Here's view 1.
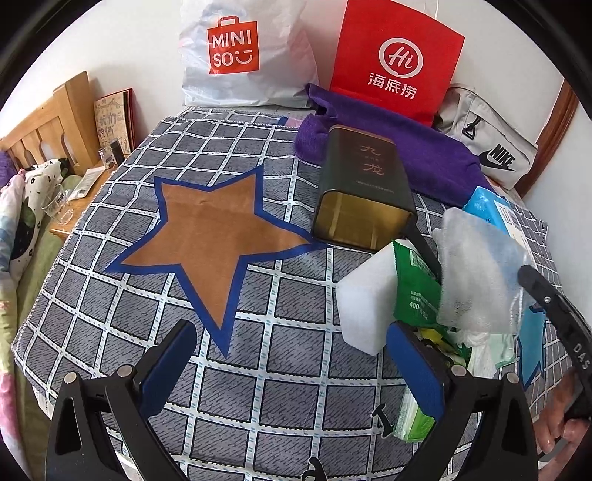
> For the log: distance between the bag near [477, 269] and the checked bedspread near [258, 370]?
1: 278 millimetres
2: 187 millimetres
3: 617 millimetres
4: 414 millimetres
2
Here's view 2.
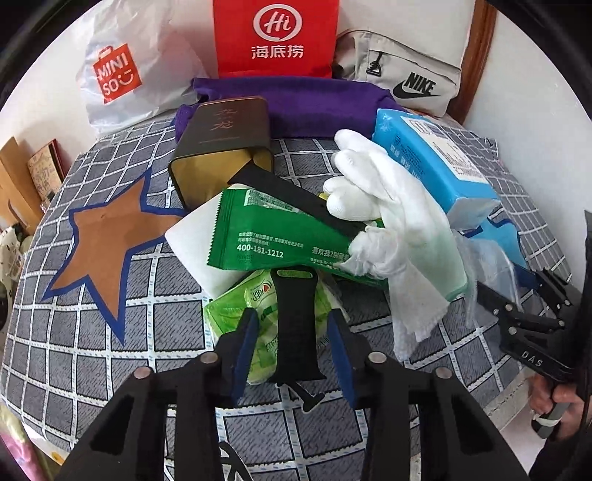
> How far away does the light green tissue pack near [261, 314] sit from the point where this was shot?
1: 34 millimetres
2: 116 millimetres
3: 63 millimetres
2
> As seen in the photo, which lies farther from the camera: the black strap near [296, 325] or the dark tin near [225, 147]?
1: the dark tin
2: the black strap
1
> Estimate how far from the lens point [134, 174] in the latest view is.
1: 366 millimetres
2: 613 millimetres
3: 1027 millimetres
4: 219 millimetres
4
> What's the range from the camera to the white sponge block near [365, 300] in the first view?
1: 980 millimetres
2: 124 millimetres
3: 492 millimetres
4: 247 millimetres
2
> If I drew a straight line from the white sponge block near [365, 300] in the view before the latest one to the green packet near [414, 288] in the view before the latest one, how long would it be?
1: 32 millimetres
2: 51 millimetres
1
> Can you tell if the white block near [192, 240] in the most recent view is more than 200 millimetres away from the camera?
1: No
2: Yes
1
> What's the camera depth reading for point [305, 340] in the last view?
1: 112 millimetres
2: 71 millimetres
1
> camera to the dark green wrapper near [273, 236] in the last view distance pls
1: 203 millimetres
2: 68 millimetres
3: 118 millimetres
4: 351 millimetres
3
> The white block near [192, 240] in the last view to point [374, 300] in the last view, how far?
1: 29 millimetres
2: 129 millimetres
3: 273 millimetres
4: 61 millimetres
2
